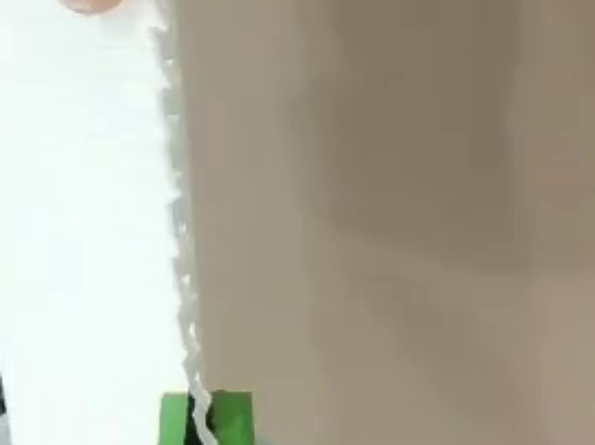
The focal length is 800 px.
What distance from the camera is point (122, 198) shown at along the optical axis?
0.562 ft

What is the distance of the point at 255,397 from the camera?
0.500m

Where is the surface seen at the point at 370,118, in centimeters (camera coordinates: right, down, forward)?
(3.0, -4.2, 32.6)

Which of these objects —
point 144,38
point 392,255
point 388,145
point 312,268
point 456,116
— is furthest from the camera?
point 312,268

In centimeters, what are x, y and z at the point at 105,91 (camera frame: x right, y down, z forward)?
(-4.0, -2.8, 16.6)

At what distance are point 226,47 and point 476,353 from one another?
178mm

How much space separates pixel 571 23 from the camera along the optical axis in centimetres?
24.7

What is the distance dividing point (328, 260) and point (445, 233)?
0.249 feet

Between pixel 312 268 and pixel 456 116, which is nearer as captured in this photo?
pixel 456 116

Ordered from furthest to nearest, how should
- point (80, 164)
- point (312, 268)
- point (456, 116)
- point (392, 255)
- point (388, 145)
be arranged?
point (312, 268) > point (392, 255) > point (388, 145) > point (456, 116) > point (80, 164)

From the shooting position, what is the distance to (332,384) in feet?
1.423

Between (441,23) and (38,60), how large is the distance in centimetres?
15.8

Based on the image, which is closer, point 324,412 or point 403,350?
point 403,350

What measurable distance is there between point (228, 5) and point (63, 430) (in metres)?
0.208

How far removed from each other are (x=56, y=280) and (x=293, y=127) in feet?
0.603

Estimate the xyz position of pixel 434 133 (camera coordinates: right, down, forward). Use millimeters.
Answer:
(53, -34, 308)

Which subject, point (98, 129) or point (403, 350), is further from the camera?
point (403, 350)

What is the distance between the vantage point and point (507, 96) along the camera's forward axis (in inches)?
10.91

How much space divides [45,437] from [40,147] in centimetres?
8.9

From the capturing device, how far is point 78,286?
0.623 feet

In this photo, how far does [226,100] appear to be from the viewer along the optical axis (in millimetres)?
382

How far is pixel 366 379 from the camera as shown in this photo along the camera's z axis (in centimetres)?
41.2

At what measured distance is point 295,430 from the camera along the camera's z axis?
48.5 centimetres
